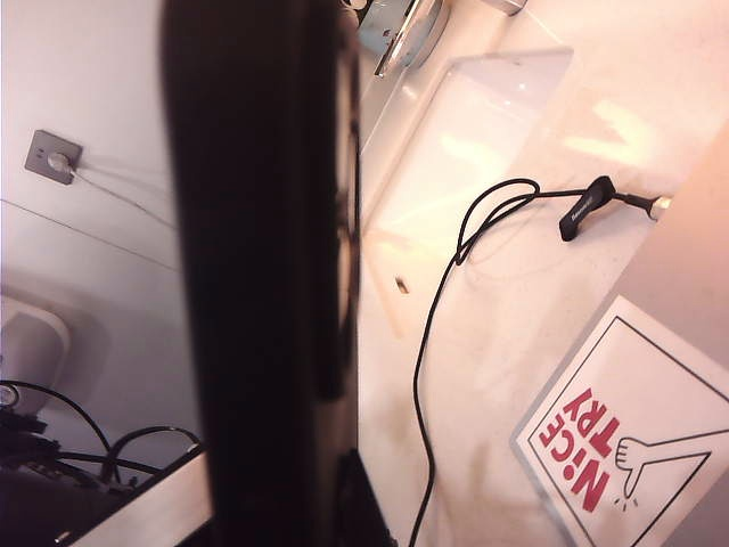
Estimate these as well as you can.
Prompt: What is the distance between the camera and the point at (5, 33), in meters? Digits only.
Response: 0.945

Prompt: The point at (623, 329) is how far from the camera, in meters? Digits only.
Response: 0.236

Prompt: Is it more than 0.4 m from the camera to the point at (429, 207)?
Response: yep

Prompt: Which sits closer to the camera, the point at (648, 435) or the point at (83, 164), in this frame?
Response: point at (648, 435)

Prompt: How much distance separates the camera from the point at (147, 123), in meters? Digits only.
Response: 1.021

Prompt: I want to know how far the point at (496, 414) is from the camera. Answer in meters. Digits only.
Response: 0.329

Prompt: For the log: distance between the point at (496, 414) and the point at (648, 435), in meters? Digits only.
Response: 0.132

